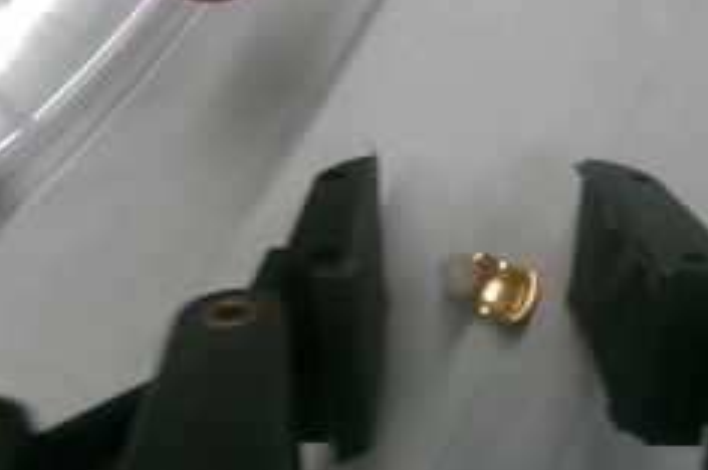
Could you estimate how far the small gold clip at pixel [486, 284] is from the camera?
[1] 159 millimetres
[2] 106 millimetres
[2] 106 millimetres
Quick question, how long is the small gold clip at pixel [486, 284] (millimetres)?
16 millimetres.
